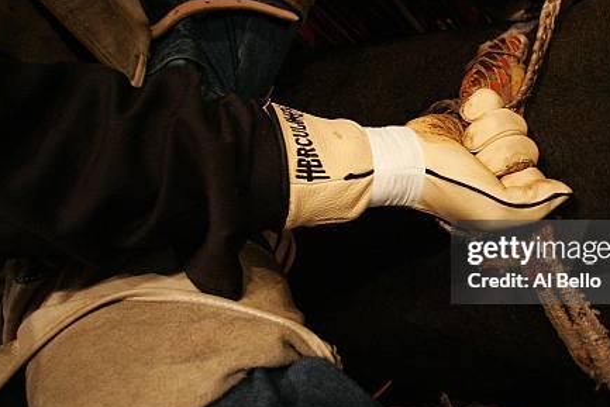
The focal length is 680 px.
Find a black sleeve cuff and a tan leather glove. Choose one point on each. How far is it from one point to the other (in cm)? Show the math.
Black sleeve cuff: pixel (268, 173), depth ~ 53.9 cm
Tan leather glove: pixel (417, 168), depth ~ 57.4 cm
Difference in the image plane ~ 12.0 cm
Depth difference = 57.4 - 53.9 = 3.5 cm
Total distance = sqrt(difference in the image plane**2 + depth difference**2) = sqrt(12.0**2 + 3.5**2) = 12.5 cm
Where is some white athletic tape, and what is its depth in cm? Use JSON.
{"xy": [396, 166], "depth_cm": 57.3}
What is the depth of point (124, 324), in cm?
52.4
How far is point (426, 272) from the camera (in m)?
0.702
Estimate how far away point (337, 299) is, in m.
0.775
